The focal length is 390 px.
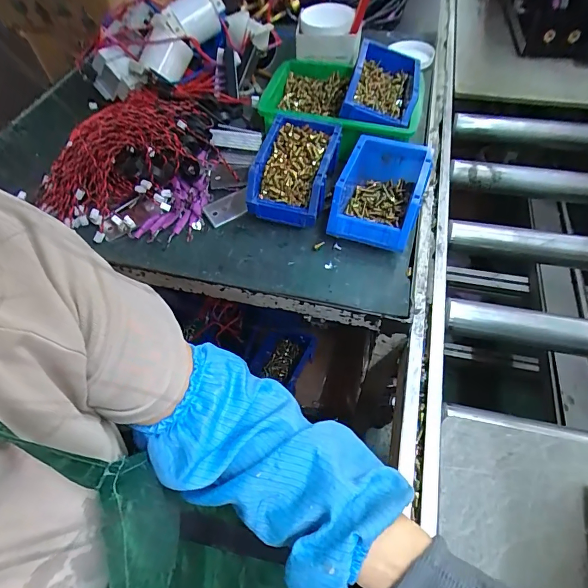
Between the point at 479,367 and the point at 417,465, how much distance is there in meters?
0.84

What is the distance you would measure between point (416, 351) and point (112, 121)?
1.755 ft

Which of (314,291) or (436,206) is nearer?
(314,291)

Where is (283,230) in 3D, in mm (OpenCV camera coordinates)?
(-14, -92, 557)

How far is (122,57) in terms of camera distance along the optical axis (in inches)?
26.95

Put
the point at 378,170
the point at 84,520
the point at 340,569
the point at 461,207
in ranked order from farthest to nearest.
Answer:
the point at 461,207 > the point at 378,170 > the point at 340,569 > the point at 84,520

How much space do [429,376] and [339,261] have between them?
0.18 m

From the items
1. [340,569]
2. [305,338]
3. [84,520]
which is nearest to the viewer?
[84,520]

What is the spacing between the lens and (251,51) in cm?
70.7

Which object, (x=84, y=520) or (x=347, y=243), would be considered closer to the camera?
(x=84, y=520)

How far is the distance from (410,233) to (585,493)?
0.34m

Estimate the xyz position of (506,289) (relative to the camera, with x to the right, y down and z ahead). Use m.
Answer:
(0.475, -0.010, 0.866)

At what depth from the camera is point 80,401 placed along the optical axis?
22.4cm

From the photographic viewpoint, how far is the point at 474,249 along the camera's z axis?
61.3 cm

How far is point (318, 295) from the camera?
1.617 ft

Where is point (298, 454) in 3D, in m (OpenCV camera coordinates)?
(0.003, 0.121, 0.290)

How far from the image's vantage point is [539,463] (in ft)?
1.28

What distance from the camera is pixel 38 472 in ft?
0.64

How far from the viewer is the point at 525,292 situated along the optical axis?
85.7 centimetres

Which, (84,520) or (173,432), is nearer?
(84,520)

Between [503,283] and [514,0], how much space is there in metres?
0.77

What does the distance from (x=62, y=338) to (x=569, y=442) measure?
0.47m

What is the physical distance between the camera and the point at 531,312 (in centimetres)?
50.4
